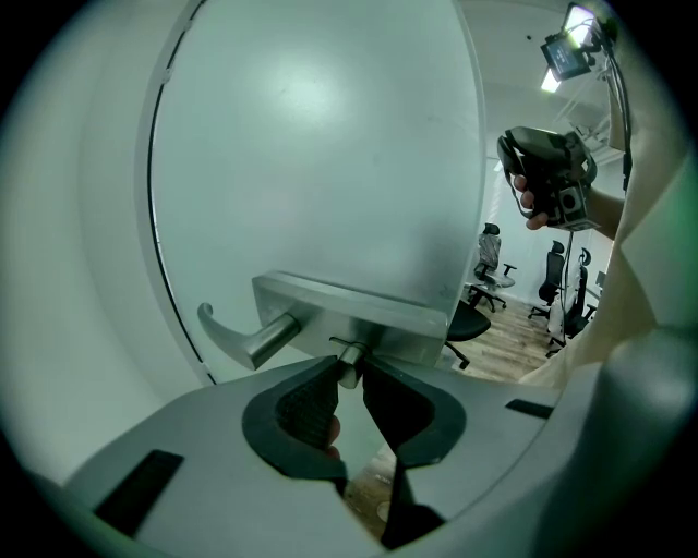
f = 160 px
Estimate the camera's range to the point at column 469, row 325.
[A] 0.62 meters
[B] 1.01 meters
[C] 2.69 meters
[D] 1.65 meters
[B] 1.01 meters
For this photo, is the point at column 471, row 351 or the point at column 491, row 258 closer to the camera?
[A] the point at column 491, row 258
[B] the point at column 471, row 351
[B] the point at column 471, row 351
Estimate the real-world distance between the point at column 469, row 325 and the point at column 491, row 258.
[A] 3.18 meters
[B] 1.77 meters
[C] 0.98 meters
[B] 1.77 meters
